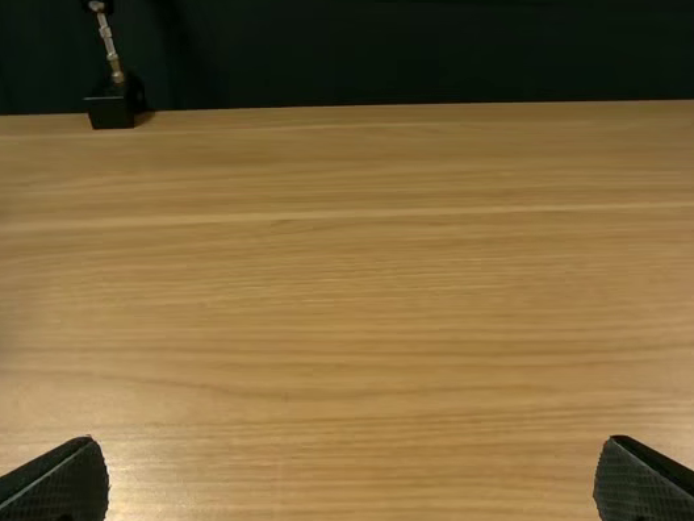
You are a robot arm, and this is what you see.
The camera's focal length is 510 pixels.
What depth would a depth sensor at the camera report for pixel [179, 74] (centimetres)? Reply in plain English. Pixel [179, 74] sits about 66.4 centimeters away.
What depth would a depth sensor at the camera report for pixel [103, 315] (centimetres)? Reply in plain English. Pixel [103, 315] sits about 32.4 centimeters away.
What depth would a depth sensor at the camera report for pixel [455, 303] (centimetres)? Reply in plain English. Pixel [455, 303] sits about 32.9 centimeters away.
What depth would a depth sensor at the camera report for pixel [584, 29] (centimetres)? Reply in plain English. Pixel [584, 29] sits about 61.5 centimeters away.
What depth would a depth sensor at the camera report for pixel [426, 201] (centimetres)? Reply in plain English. Pixel [426, 201] sits about 42.9 centimeters away.
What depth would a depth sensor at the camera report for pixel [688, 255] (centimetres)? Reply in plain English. Pixel [688, 255] sits about 36.9 centimeters away.
